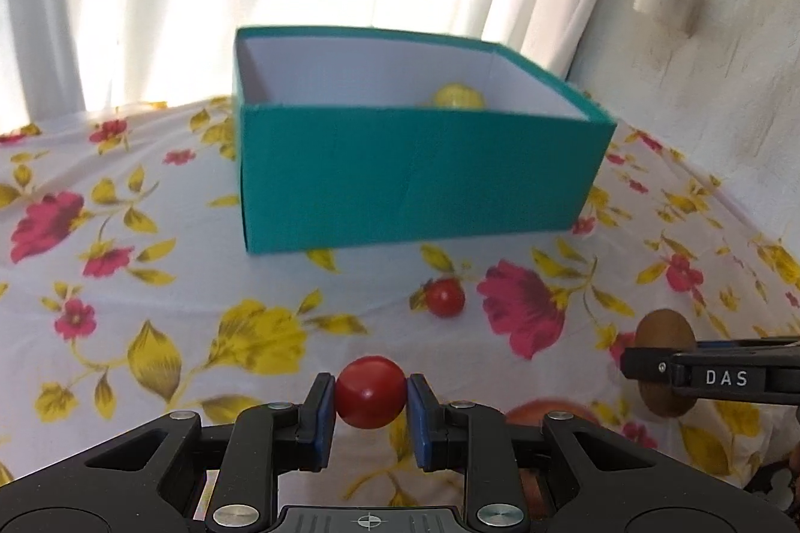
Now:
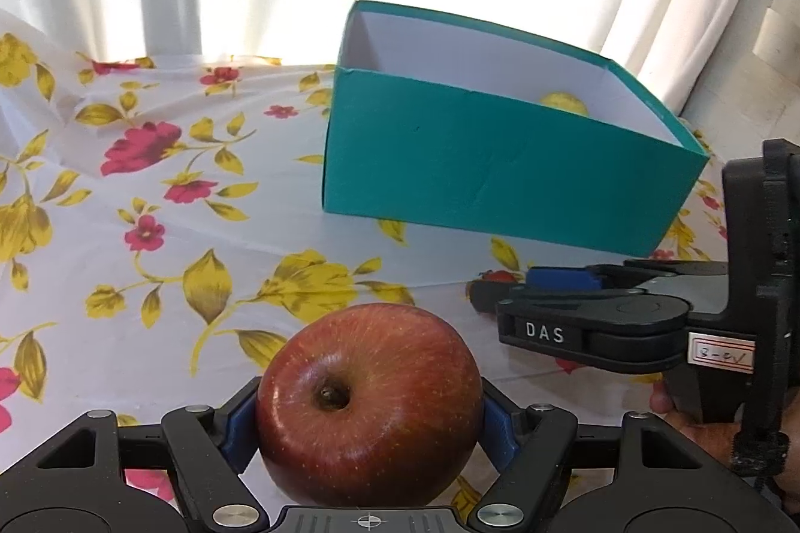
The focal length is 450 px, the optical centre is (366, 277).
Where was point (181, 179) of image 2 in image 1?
[96, 250]
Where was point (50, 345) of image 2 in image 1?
[12, 462]
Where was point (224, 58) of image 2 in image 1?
[109, 111]
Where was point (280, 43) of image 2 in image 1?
[166, 86]
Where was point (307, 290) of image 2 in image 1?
[257, 341]
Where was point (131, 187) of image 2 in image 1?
[47, 269]
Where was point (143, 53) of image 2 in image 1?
[27, 120]
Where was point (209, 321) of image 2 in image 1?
[168, 398]
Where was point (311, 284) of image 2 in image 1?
[259, 335]
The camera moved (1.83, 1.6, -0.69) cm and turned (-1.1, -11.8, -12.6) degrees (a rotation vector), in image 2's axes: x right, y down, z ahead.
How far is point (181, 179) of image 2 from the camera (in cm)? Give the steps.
Match in image 1: (96, 250)
Lens distortion: too large to triangulate
Estimated depth ~ 32.2 cm
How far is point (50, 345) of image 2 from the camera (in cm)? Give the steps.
Match in image 1: (12, 462)
Lens distortion: too large to triangulate
Estimated depth ~ 21.0 cm
